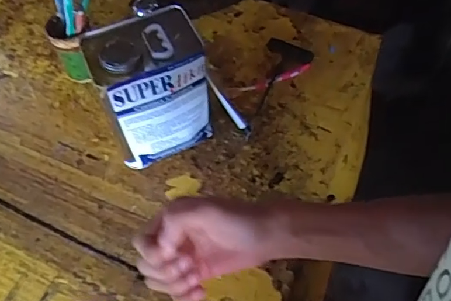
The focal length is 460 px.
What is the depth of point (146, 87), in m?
0.658
